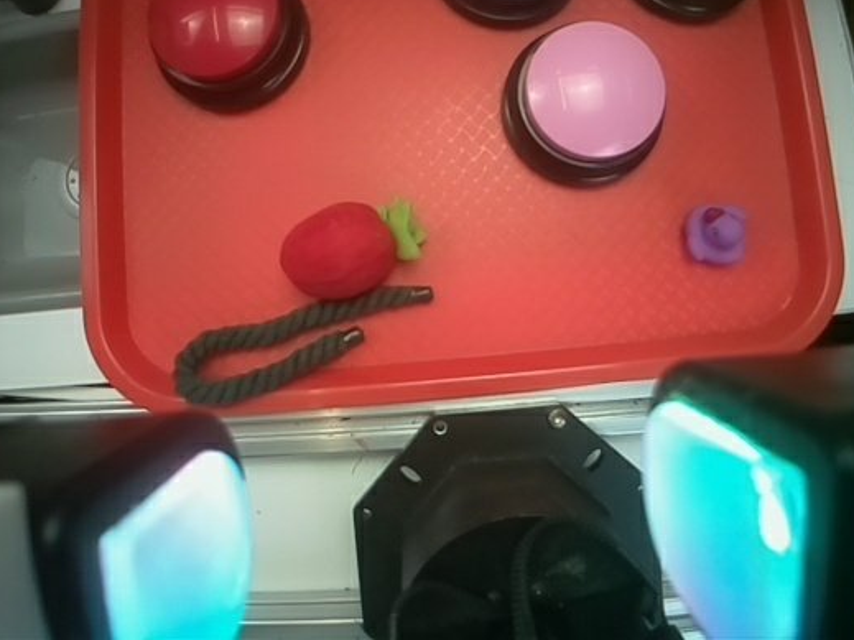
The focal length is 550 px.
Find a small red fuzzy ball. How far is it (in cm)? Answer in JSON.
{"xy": [338, 250], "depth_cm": 25.5}
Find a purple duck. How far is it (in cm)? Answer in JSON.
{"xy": [716, 234], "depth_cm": 27.9}
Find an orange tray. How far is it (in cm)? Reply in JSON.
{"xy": [614, 296], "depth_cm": 29.4}
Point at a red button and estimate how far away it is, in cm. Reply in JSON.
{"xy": [216, 13], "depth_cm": 26.5}
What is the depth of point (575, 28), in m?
0.269
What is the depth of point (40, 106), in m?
0.305
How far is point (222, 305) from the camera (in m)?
0.290
